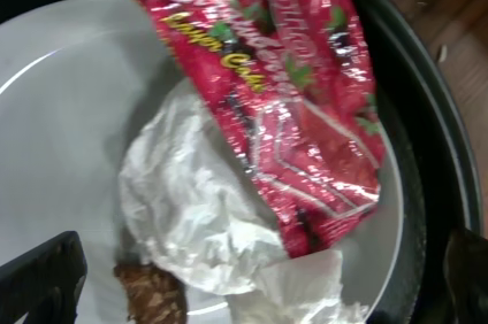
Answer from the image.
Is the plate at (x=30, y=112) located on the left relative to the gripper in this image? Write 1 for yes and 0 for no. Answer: 1
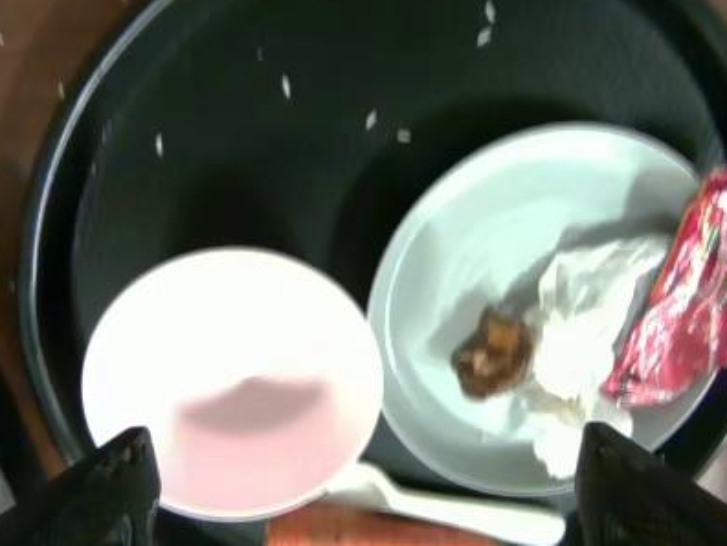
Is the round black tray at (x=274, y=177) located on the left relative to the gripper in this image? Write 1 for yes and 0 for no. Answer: 1
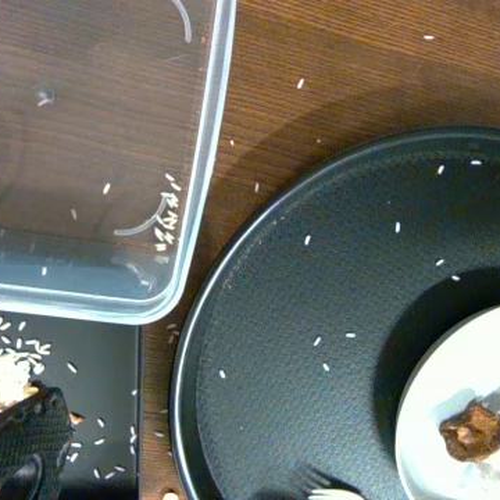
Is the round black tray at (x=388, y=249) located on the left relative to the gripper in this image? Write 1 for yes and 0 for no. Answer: 0
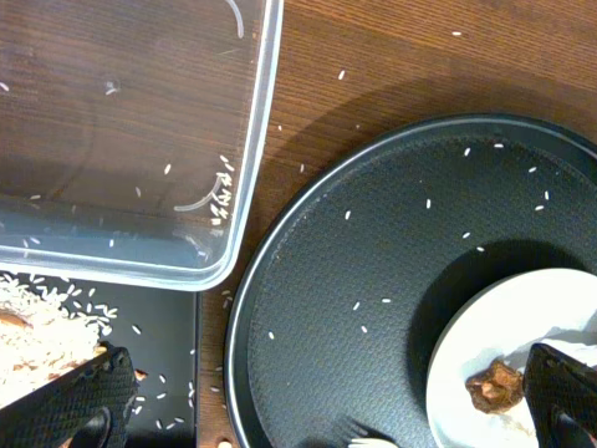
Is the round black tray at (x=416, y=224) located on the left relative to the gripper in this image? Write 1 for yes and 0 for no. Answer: 0
